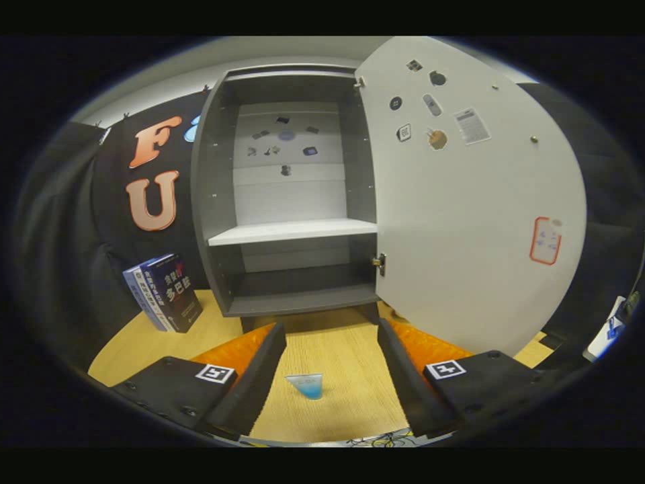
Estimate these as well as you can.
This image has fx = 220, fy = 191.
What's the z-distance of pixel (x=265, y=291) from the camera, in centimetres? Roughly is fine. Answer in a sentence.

The depth of pixel (x=265, y=291) is 51 centimetres.

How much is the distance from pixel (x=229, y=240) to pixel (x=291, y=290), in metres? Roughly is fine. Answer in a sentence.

A straight line from pixel (x=229, y=240) to pixel (x=291, y=290) would be 0.21 metres long.

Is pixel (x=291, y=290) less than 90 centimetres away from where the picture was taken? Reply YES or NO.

YES

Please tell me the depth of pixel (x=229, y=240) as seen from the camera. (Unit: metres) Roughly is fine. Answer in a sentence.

The camera is separated from pixel (x=229, y=240) by 0.40 metres.

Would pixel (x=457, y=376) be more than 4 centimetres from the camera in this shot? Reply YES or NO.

YES

